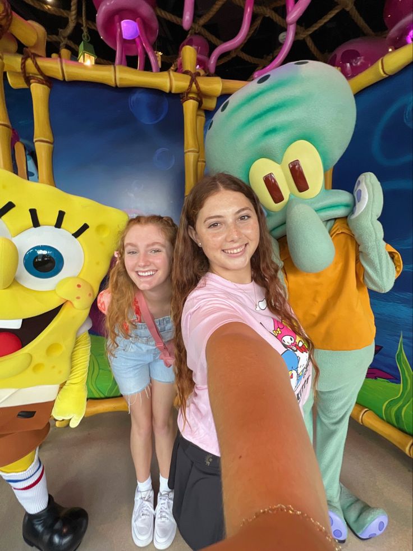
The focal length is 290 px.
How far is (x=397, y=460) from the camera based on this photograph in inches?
58.1

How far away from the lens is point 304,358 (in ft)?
2.46

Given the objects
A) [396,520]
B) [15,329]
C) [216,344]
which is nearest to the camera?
[216,344]

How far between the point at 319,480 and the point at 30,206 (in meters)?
1.05

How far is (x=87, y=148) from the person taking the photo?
1291 mm

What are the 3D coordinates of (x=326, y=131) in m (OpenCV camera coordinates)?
(0.35, -0.42, 0.86)

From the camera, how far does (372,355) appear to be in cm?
104

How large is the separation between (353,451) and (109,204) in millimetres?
1738

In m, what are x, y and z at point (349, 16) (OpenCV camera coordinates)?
(1.23, -2.22, 2.51)

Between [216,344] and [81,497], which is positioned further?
[81,497]

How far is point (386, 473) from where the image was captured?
140 centimetres

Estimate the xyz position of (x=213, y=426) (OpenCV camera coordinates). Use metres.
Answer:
(0.02, 0.39, 0.75)

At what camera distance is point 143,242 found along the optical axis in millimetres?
989

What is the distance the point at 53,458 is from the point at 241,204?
1606 millimetres

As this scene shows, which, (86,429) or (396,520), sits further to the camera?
(86,429)

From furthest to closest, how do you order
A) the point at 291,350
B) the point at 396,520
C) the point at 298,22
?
the point at 298,22 > the point at 396,520 > the point at 291,350

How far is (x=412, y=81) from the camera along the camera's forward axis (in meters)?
1.09

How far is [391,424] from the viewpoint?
4.59 ft

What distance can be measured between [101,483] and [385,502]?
4.17 feet

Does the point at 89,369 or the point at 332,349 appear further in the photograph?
the point at 89,369

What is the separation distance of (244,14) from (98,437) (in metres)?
2.27

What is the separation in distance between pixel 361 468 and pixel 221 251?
1.39m

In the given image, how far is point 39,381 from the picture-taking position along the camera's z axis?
1.02 meters
